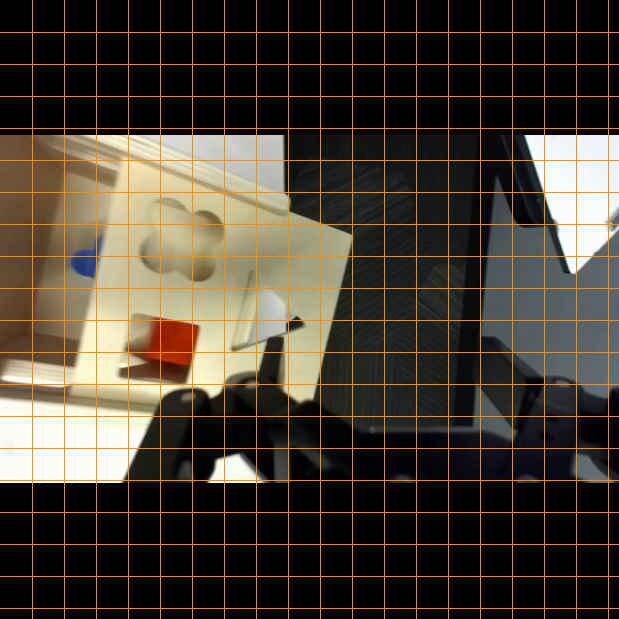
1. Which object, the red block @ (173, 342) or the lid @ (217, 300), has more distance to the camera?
the red block
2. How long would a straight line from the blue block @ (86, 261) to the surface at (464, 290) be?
159 cm
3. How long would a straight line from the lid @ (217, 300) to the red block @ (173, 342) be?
7 cm
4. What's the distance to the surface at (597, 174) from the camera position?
30 cm
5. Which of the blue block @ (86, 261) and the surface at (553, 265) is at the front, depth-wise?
the blue block @ (86, 261)
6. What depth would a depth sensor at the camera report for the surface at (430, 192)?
145 cm
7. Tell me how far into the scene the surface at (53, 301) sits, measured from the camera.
27 cm
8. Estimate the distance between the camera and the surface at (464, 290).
159 cm
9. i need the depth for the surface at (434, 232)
149 cm
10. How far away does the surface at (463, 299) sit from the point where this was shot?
159 cm
